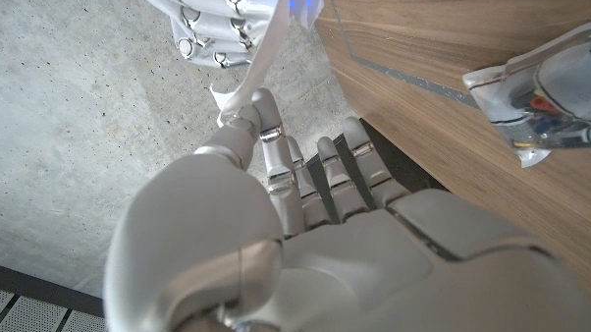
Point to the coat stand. Not in view
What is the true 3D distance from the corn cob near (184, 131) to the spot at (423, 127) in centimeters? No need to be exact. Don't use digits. No corn cob in view
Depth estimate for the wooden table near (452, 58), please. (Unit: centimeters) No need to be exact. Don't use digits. Twenty-nine centimetres
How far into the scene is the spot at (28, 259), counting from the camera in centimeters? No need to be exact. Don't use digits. Ninety-one centimetres
